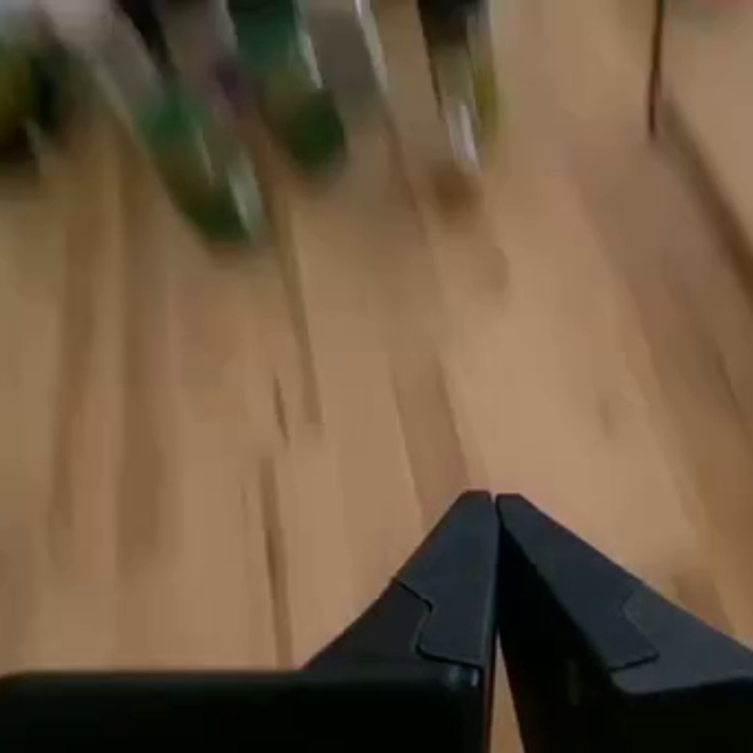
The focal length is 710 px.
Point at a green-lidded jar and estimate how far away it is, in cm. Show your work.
Pixel: (304, 122)
Endpoints: (256, 93), (317, 69)
Size in the image = √((317 − 256)² + (93 − 69)²) = 66 px
Physical size ≈ 4.2 cm
Distance = focal length × physical size / size in the image = 710 × 4.2 / 66 = 45.2 cm
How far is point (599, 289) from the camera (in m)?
0.416
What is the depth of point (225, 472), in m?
0.412
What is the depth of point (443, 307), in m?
0.431
